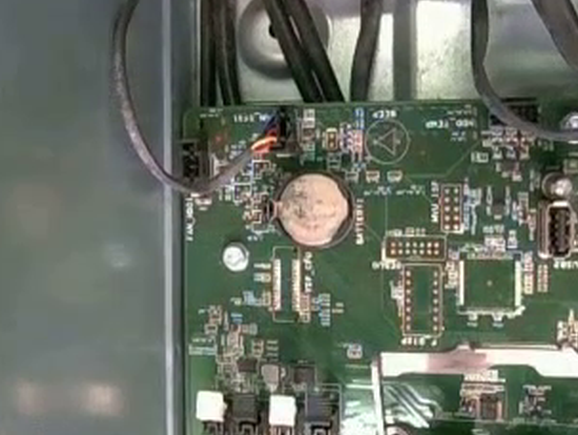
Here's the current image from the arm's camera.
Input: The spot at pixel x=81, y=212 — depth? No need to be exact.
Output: The depth is 170 millimeters.
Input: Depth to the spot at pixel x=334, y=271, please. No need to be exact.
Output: I'd say 216 millimeters.
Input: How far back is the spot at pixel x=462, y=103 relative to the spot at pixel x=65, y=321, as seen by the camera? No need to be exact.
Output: Looks like 46 millimeters.
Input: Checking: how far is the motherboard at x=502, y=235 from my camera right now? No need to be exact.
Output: Roughly 207 millimeters.
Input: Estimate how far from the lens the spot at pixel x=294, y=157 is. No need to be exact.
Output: 218 millimeters or so.
